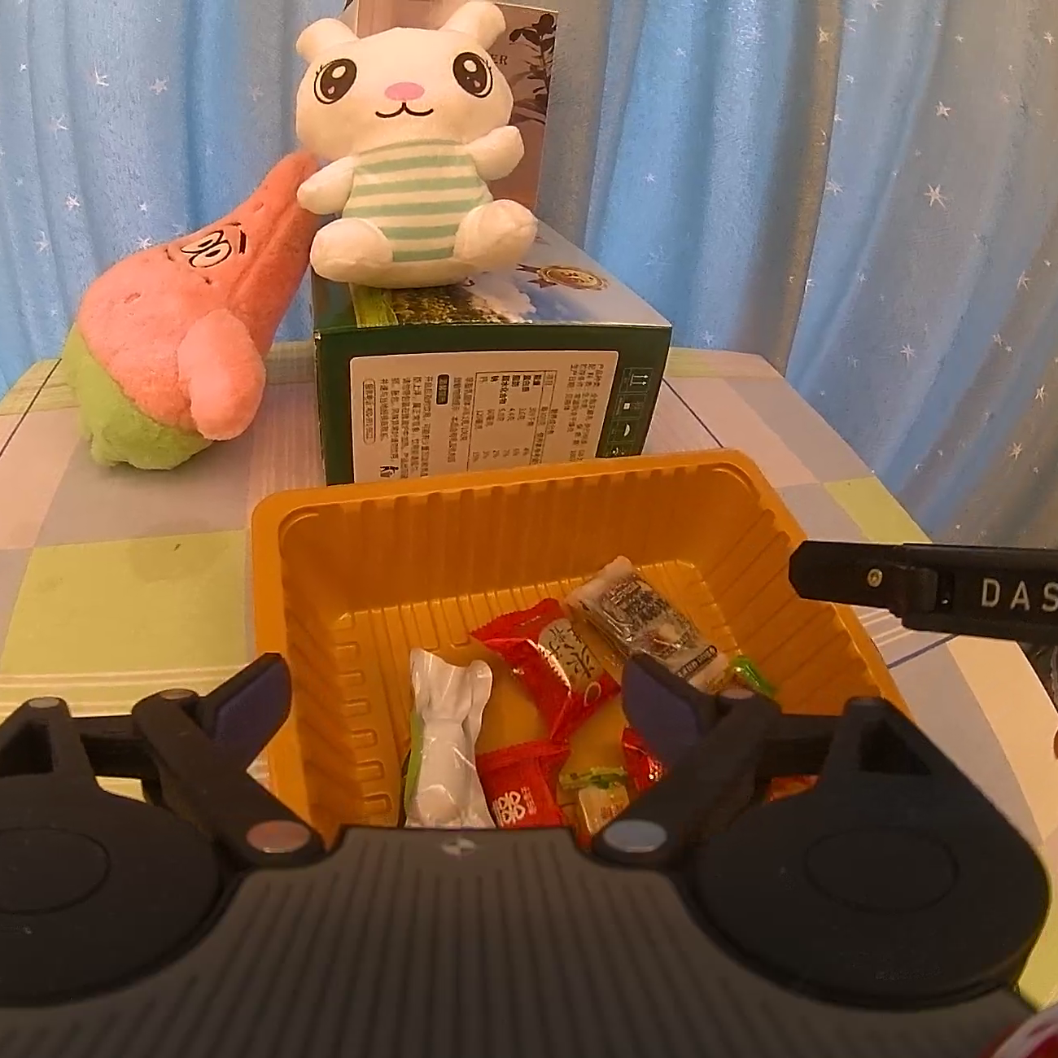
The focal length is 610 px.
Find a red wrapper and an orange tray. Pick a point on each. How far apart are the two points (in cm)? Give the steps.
Red wrapper: at (539, 640), depth: about 26.6 cm
Orange tray: at (367, 574), depth: about 29.8 cm
Gap in the image plane: about 8.5 cm
Depth gap = 29.8 - 26.6 = 3.2 cm
Straight-line distance = sqrt(gap in the image plane^2 + depth gap^2) = sqrt(8.5^2 + 3.2^2) = 9.1 cm
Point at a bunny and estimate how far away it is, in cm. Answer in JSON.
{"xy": [403, 111], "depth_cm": 26.0}
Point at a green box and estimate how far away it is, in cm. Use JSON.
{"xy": [539, 361], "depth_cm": 32.3}
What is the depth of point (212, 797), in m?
0.066
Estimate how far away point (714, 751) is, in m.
0.078
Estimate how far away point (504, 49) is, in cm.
31.0
